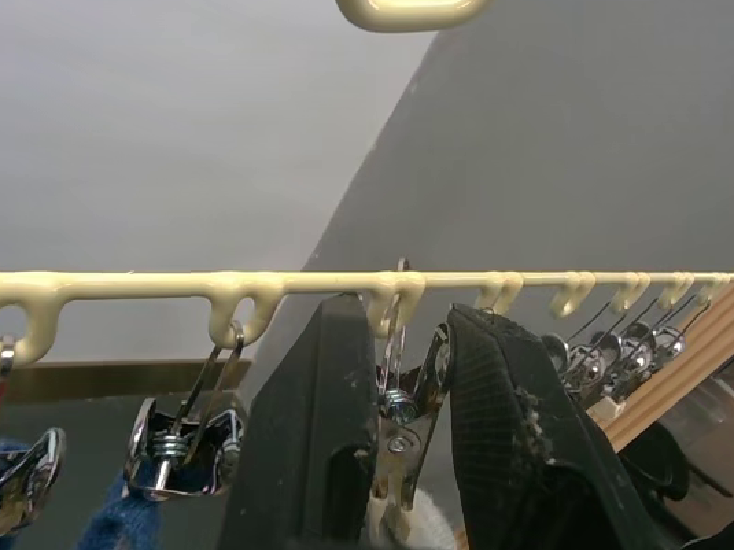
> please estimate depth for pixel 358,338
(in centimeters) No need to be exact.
Looks like 8cm.
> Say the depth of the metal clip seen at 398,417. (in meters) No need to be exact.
0.11m.
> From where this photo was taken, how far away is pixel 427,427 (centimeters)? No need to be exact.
11cm.
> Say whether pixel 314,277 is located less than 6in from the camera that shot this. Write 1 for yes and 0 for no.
1
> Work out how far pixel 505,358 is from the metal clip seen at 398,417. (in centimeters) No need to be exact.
4cm or so.
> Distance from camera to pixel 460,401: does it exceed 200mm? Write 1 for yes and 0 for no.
0
